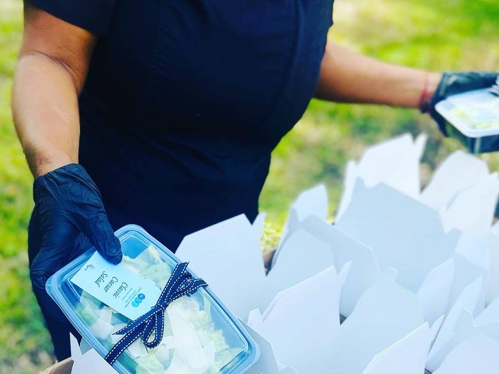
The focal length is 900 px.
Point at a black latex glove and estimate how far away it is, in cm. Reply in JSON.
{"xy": [68, 225], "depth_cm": 112.3}
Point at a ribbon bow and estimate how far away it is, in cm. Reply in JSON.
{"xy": [156, 314], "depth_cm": 102.6}
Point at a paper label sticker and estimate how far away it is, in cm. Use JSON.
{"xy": [117, 286], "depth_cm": 104.7}
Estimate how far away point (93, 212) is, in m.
1.125
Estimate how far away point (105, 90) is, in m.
1.388
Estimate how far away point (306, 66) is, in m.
1.414
